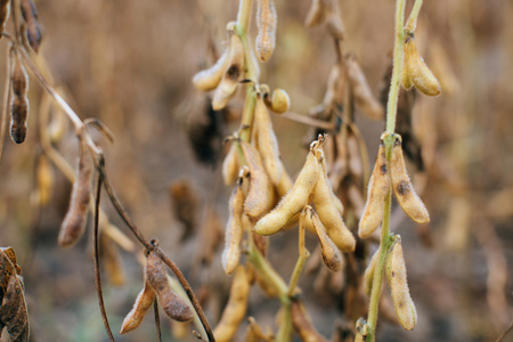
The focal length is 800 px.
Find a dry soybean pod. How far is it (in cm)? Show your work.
Position in the image: (78, 200)
Opposite edges: (68, 246), (84, 139)
Span in the image = sqrt((84 - 68)**2 + (246 - 139)**2) = 108 px
Actual span ~ 4.8 cm
Depth = focal length * actual span / span in the image = 800 * 4.8 / 108 = 35.6 cm
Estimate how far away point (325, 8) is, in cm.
43.1
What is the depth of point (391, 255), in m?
0.334
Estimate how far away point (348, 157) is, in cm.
44.3
